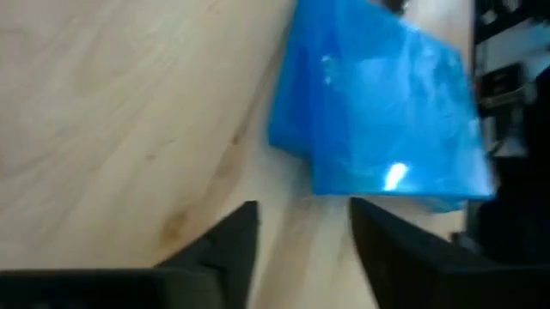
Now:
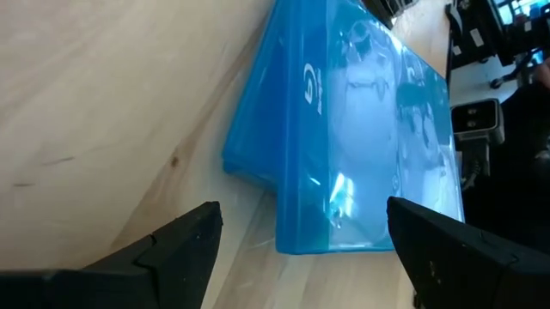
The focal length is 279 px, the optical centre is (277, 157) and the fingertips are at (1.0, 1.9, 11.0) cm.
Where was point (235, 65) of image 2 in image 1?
[269, 67]
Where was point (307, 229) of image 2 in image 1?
[336, 178]
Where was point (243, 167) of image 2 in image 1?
[285, 138]
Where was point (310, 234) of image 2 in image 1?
[339, 181]
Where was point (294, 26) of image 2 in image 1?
[311, 29]
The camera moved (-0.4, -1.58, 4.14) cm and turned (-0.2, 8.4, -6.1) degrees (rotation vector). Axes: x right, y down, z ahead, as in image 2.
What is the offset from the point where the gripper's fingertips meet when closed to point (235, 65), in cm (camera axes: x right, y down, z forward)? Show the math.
In image 1: (269, 67)
Lens distortion: small
Without the rotation = (269, 67) rotated by (0.2, -8.4, 6.1) degrees = (238, 62)
Shift in x = 238 − 235 = 3 px, too small to triangulate
Estimated depth ≈ 14.2 cm
Right of the camera = (x − centre x) × depth ÷ focal length = (235 − 277) × 14.2 ÷ 279 = -2.1 cm
Down from the camera = (y − centre y) × depth ÷ focal length = (65 − 157) × 14.2 ÷ 279 = -4.7 cm
From the fingertips = (right, down, depth) − fingertips = (-2.1, -4.7, 14.2) − (1.0, 1.9, 11.0) = (-3.1, -6.6, 3.2) cm
Between the fingers? no
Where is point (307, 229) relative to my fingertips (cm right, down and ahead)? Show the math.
In image 1: (336, 178)
Lens distortion: small
Without the rotation = (336, 178) rotated by (0.2, -8.4, 6.1) degrees = (292, 181)
Shift in y = 181 − 229 = -48 px
Pixels from centre = 181 − 157 = 24 px
Depth = (focal length × move down − pixels from centre × move ahead) ÷ shift = (279 × (-1.58) − 24 × 4.14) ÷ (-48) = (-440.82 − 99.36) ÷ (-48) = -540.18 ÷ (-48) = 11.3 cm
Right of the camera = (x − centre x) × depth ÷ focal length = (307 − 277) × 11.3 ÷ 279 = 1.2 cm
Down from the camera = (y − centre y) × depth ÷ focal length = (229 − 157) × 11.3 ÷ 279 = 2.9 cm
From the fingertips = (right, down, depth) − fingertips = (1.2, 2.9, 11.3) − (1.0, 1.9, 11.0) = (0.2, 1.0, 0.3) cm
Between the fingers? maybe
